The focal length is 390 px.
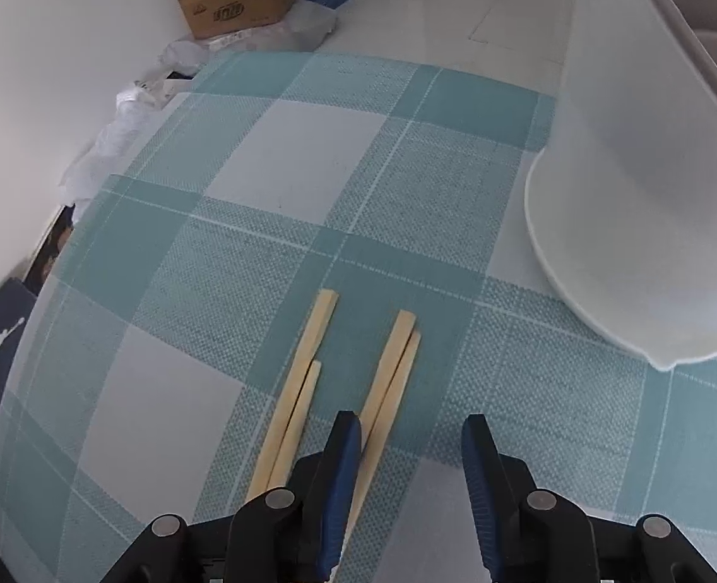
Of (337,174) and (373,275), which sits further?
(337,174)

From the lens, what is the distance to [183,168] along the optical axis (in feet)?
0.636

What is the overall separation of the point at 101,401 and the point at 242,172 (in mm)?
129

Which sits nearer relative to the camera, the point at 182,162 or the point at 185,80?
the point at 182,162

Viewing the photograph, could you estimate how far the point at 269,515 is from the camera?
2.76 inches

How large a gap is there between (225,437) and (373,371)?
61 mm

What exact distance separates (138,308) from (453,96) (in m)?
0.189

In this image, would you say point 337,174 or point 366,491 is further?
point 337,174

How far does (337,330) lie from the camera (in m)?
0.142

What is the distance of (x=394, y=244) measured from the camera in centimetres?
15.3

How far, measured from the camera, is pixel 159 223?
0.180 meters

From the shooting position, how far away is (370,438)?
124 millimetres

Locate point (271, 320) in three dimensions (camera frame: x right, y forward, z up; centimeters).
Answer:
(-3.4, 14.8, -1.1)

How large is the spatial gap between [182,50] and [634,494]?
117.5cm

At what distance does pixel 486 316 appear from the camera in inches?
5.31

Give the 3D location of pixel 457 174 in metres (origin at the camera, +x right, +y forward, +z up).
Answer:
(0.042, 0.163, 0.052)

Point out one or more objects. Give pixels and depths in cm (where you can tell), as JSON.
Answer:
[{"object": "teal checked tablecloth", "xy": [252, 264], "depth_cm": 16.0}, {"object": "white divided utensil holder", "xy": [675, 163]}]

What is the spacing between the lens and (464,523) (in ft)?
0.350
